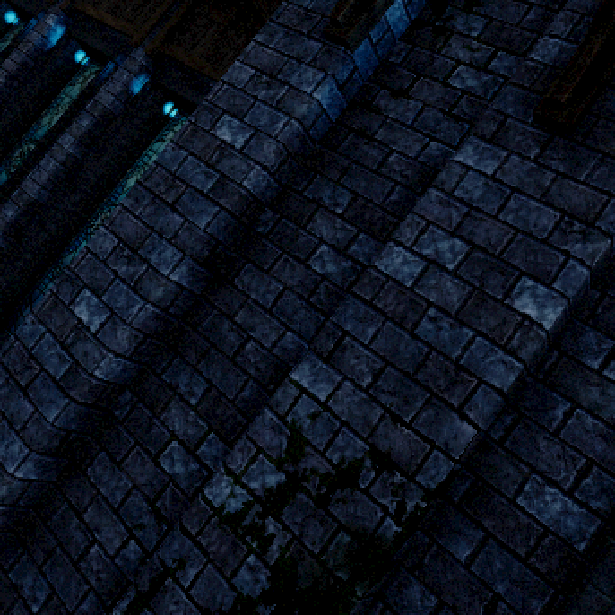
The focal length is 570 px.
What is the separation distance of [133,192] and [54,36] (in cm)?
981

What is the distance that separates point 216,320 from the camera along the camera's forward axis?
3.80 meters

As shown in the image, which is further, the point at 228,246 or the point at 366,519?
the point at 228,246

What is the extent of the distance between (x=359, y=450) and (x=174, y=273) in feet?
5.57

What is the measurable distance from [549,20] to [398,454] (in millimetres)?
2878

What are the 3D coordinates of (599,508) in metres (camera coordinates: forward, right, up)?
(2.47, 1.34, -0.91)

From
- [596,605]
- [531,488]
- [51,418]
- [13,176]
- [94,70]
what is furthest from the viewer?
[94,70]

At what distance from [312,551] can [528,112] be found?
99.3 inches

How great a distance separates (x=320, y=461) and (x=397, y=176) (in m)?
1.82

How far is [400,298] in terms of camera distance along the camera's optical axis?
2.95 m

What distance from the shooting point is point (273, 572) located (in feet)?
9.03

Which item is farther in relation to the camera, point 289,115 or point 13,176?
point 13,176

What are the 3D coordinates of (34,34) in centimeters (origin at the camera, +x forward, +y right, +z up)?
(1193, -521, 532)

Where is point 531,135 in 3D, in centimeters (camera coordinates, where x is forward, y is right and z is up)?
(295, 121, 93)

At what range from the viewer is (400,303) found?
2.95 m

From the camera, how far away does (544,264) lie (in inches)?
105

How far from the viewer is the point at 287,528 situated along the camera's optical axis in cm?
280

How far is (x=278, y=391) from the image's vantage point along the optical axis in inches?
122

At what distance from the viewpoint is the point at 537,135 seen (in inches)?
116

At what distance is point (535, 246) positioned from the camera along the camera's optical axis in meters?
2.73

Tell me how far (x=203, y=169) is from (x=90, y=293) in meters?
1.09

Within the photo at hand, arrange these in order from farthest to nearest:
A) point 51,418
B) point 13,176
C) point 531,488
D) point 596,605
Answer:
1. point 13,176
2. point 51,418
3. point 531,488
4. point 596,605

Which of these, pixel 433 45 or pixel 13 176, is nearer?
pixel 433 45
